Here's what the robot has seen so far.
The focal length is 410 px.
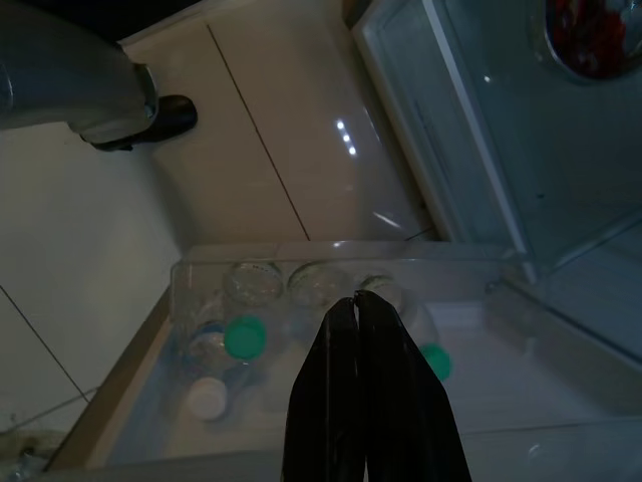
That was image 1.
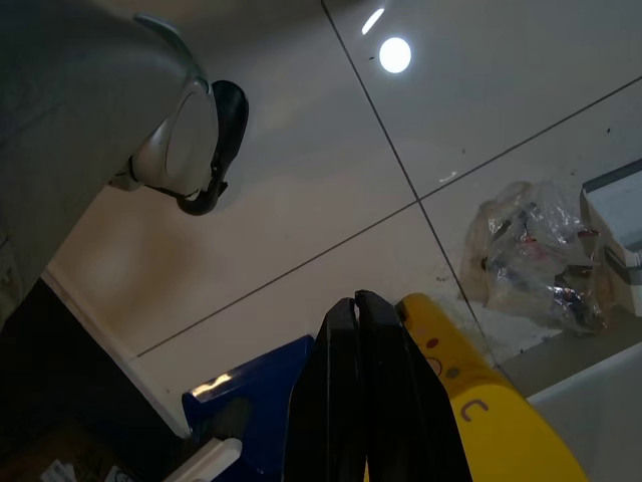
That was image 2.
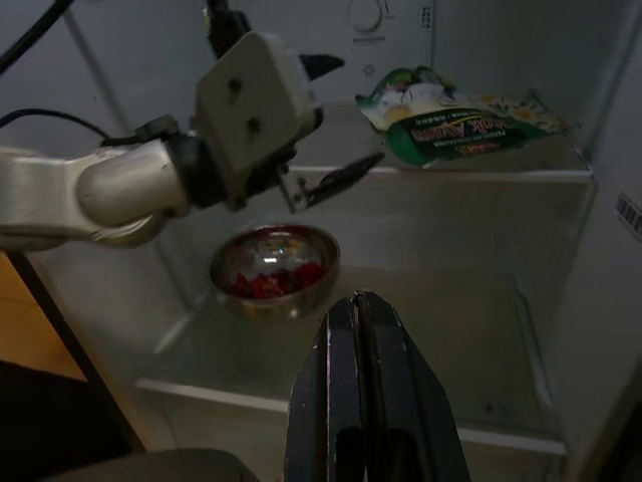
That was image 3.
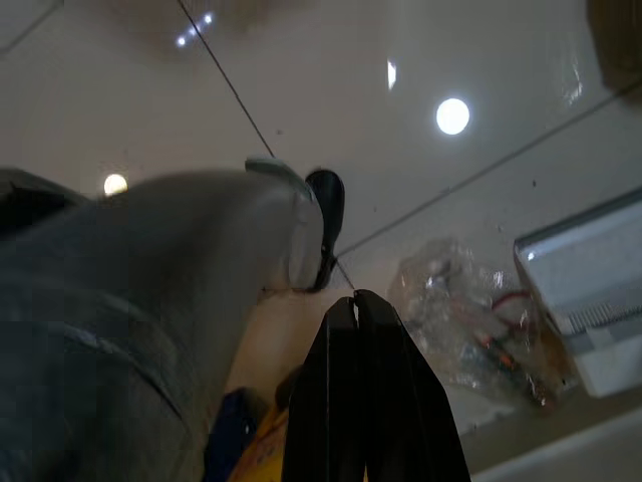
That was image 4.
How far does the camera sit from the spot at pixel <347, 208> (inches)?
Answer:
approx. 25.3 inches
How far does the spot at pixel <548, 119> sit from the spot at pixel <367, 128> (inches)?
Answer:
approx. 10.3 inches
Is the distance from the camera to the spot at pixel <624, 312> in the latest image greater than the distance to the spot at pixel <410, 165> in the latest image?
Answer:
no
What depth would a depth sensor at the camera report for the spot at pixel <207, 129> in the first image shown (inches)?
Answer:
approx. 30.6 inches
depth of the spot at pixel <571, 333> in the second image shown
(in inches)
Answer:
approx. 28.6 inches
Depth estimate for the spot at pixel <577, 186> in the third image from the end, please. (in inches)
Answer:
approx. 25.1 inches
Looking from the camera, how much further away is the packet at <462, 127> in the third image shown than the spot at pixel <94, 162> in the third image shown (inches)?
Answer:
approx. 4.0 inches
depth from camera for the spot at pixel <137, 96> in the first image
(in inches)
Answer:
approx. 19.2 inches
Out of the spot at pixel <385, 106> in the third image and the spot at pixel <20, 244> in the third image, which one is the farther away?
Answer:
the spot at pixel <385, 106> in the third image
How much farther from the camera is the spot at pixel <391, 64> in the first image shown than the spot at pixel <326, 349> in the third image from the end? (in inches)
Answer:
23.6 inches
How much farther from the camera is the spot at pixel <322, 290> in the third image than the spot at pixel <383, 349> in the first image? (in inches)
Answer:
14.2 inches
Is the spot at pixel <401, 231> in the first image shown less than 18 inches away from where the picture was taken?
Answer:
no
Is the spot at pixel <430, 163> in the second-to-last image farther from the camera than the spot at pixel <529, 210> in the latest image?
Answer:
no
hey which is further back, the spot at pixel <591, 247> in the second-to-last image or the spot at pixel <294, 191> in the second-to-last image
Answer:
the spot at pixel <591, 247> in the second-to-last image
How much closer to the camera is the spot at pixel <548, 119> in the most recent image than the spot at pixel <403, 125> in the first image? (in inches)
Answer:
5.7 inches
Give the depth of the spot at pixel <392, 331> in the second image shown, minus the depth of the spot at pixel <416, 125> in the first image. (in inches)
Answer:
-24.4 inches
